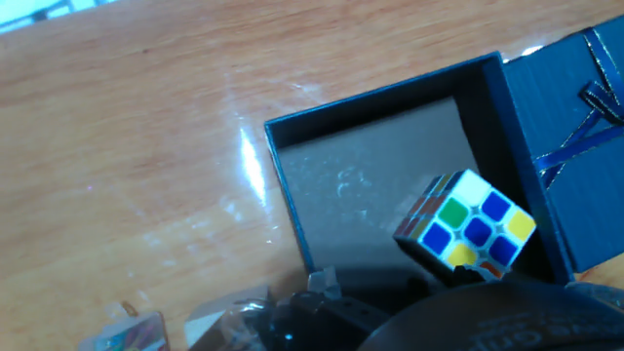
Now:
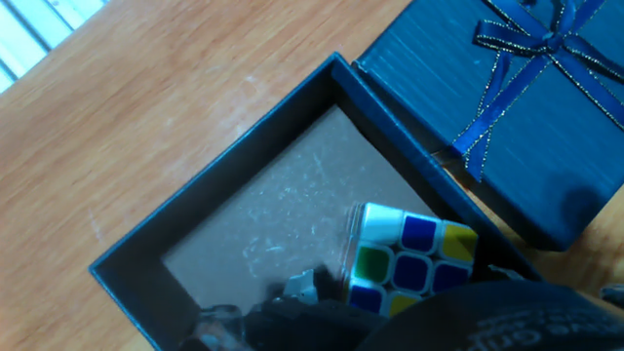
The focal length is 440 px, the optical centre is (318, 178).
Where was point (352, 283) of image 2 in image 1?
[433, 220]
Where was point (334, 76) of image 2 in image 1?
[484, 69]
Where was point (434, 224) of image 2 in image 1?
[508, 205]
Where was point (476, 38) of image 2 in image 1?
[583, 92]
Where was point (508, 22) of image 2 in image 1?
[609, 91]
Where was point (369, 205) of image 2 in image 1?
[467, 171]
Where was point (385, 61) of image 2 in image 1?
[513, 79]
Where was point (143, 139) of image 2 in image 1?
[299, 58]
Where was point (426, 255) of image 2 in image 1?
[494, 224]
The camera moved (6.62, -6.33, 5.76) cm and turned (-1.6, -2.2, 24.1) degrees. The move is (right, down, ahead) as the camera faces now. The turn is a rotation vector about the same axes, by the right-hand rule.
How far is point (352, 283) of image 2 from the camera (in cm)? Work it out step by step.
Same point in image 1: (433, 220)
Lens distortion: small
Without the rotation = (433, 220) rotated by (1.6, 2.2, -24.1) degrees = (455, 154)
Disparity in y = 154 − 283 = -129 px
Pixels from centre = 154 − 178 = -24 px
Depth = (focal length × move down − pixels from centre × move ahead) ÷ disparity = (440 × (-6.33) − (-24) × 5.76) ÷ (-129) = (-2785.2 − (-138.24)) ÷ (-129) = -2646.96 ÷ (-129) = 20.5 cm
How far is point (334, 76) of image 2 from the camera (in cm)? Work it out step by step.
Same point in image 1: (484, 69)
Lens distortion: small
Without the rotation = (484, 69) rotated by (1.6, 2.2, -24.1) degrees = (441, -9)
Disparity in x = 441 − 334 = 107 px
Pixels from centre = 441 − 318 = 123 px
Depth = (focal length × move right − pixels from centre × move ahead) ÷ disparity = (440 × 6.62 − 123 × 5.76) ÷ 107 = (2912.8 − 708.48) ÷ 107 = 2204.32 ÷ 107 = 20.6 cm
